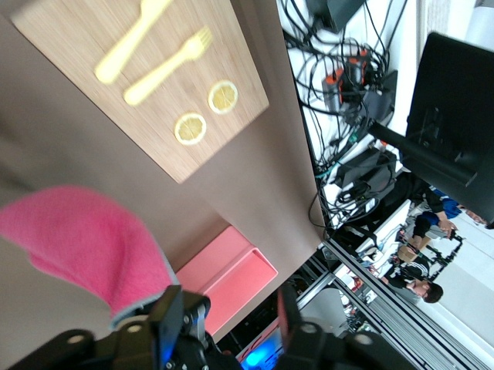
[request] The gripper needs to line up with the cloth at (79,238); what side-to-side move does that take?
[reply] About 16 cm left, I think.
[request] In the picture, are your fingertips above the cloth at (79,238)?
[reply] No.
